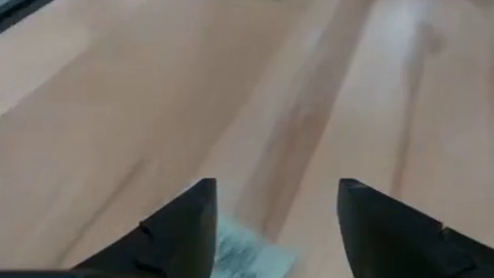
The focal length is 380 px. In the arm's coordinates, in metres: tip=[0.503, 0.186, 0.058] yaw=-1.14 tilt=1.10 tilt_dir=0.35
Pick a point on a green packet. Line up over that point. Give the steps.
Green packet: at (254, 263)
Spot straight below the gripper: (241, 268)
Error right in the picture ≈ 0.005 m
Error up in the picture ≈ 0.002 m
Picture right, in the arm's axes = (cos(yaw), sin(yaw)) = (cos(-1.14), sin(-1.14)) = (0.418, -0.909)
Picture up, in the arm's axes = (-sin(yaw), cos(yaw)) = (0.909, 0.418)
Move = error right × picture right + error up × picture up = 0.005 × (0.418, -0.909) + 0.002 × (0.909, 0.418) = (0.004, -0.004) m
Target = tip + move = (0.503, 0.186) + (0.004, -0.004) = (0.507, 0.182) m
Length of the move = √(0.004² + (-0.004)²) = 0.006 m
Already lined up (within 0.02 m)? 0.006 < 0.02, so yes
